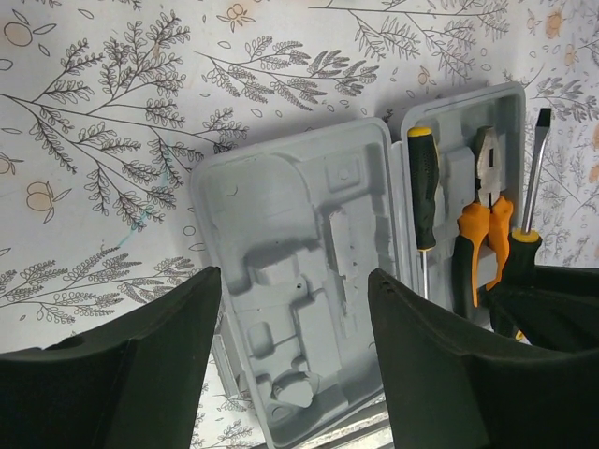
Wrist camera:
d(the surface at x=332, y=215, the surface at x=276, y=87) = 7.9 cm
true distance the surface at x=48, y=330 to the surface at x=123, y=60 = 13.5 cm
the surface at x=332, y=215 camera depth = 21.9 cm
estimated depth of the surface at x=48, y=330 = 17.8 cm
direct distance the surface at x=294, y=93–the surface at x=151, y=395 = 17.2 cm
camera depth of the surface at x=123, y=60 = 16.5 cm
